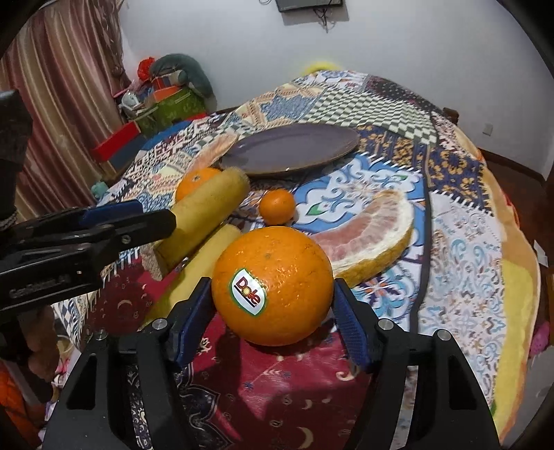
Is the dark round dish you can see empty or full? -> It looks empty.
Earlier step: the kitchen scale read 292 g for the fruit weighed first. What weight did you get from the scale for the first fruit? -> 292 g
The spot at pixel (426, 330) is how far from the camera? Use cm. -> It's 10 cm away.
The spot at pixel (356, 269) or the spot at pixel (426, 374): which one is farther away from the camera? -> It's the spot at pixel (356, 269).
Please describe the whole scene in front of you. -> A surface covered in a patchwork of floral and checked fabric fills most of the view, with orange fruits, long wedge-shaped pieces and a dark round dish on it. My black gripper fingers are on either side of a large orange fruit in the foreground. Behind are a pale wall, a reddish-brown curtain on the left and a pile of colourful items.
Which one's nearer, the large sticker-marked orange seen at (273, 285) or the pink pomelo segment seen at (367, 235)? -> The large sticker-marked orange is in front.
Give me the depth of the spot at pixel (312, 298). Use cm. -> Approximately 9 cm.
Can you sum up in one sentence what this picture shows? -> My black gripper is around a round orange fruit with a small sticker, above a patchwork floral cover with other fruit-like pieces and a dark round dish on it.
